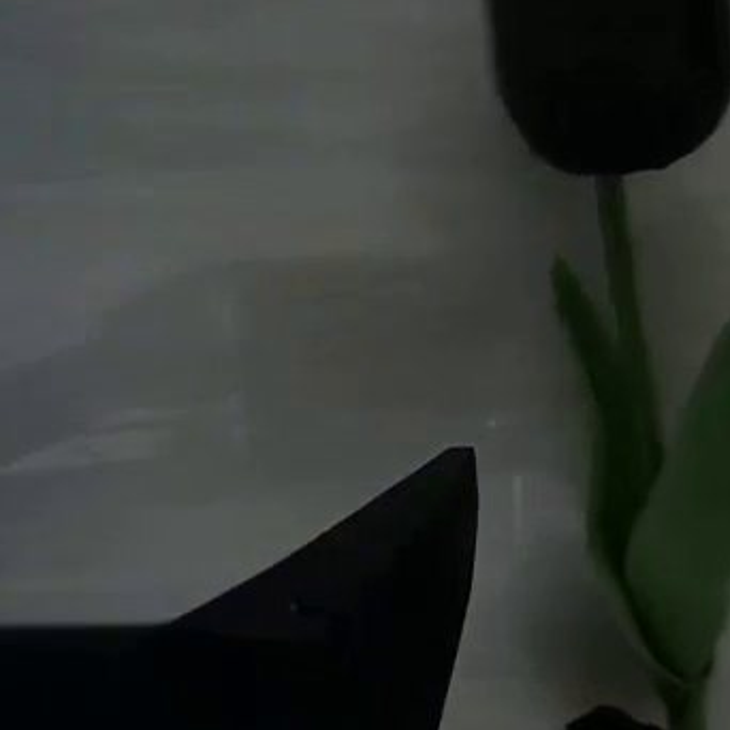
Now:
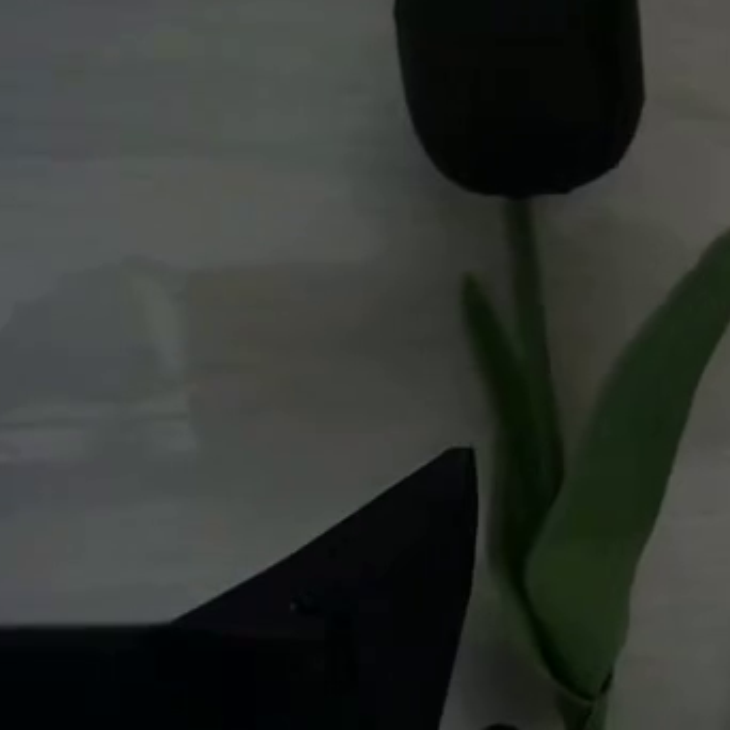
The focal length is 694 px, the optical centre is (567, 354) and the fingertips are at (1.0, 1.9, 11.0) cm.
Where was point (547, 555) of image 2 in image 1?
[647, 536]
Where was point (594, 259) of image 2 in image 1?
[685, 242]
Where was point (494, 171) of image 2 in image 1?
[588, 151]
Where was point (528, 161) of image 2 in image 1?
[621, 144]
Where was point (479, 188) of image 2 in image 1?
[572, 169]
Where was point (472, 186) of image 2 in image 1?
[565, 167]
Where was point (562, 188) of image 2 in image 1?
[659, 164]
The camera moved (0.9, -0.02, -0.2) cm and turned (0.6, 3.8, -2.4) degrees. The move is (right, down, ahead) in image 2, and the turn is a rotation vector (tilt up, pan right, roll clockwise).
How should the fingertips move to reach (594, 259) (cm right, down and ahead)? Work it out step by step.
Same point in image 1: (685, 242)
Lens distortion: small
Corrected for the turn = (685, 242) rotated by (-0.6, -3.8, 2.4) degrees = (642, 254)
Disparity in x = 642 − 594 = 48 px
Pixels from centre = 642 − 567 = 75 px
Depth = (focal length × move right − pixels from centre × move ahead) / disparity = (694 × 0.9 − 75 × (-0.2)) / 48 = (624.6 − (-15)) / 48 = 639.6 / 48 = 13.3 cm
Right of the camera = (x − centre x) × depth / focal length = (594 − 567) × 13.3 / 694 = 0.5 cm
Down from the camera = (y − centre y) × depth / focal length = (259 − 354) × 13.3 / 694 = -1.8 cm
Offset = (right, down, depth) − fingertips = (0.5, -1.8, 13.3) − (1.0, 1.9, 11.0) = (-0.5, -3.7, 2.3) cm
Would closing now pinch that exact spot? no
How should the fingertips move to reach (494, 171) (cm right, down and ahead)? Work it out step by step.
Same point in image 1: (588, 151)
Lens distortion: small
Corrected for the turn = (588, 151) rotated by (-0.6, -3.8, 2.4) degrees = (550, 159)
Disparity in x = 550 − 494 = 56 px
Pixels from centre = 550 − 567 = -17 px
Depth = (focal length × move right − pixels from centre × move ahead) / disparity = (694 × 0.9 − (-17) × (-0.2)) / 56 = (624.6 − 3.4) / 56 = 621.2 / 56 = 11.1 cm
Right of the camera = (x − centre x) × depth / focal length = (494 − 567) × 11.1 / 694 = -1.2 cm
Down from the camera = (y − centre y) × depth / focal length = (171 − 354) × 11.1 / 694 = -2.9 cm
Offset = (right, down, depth) − fingertips = (-1.2, -2.9, 11.1) − (1.0, 1.9, 11.0) = (-2.2, -4.8, 0.1) cm
Would closing now pinch that exact spot? no
